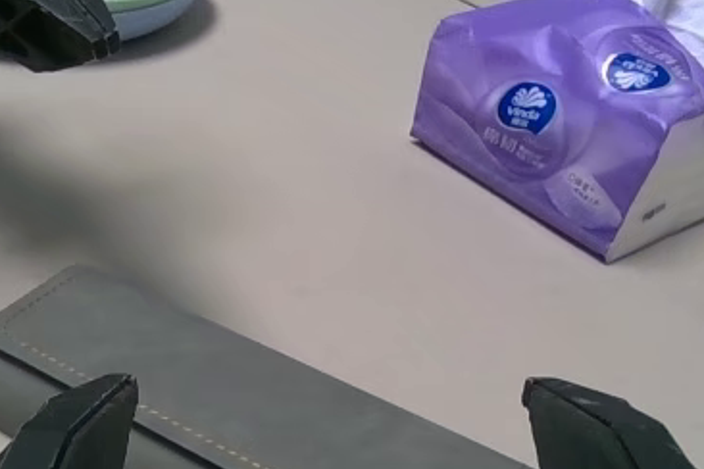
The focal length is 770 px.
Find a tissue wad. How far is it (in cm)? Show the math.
Position in the image: (564, 100)
Edges: (529, 211), (642, 8)
Size in pixels = √((642 − 529)² + (211 − 8)²) = 232 px
Actual size ≈ 8.9 cm
Distance from the camera = focal length × actual size / size in pixels = 770 × 8.9 / 232 = 29.5 cm
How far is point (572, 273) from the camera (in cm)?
30.3
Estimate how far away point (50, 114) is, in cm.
36.9
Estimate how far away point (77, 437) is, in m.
0.101
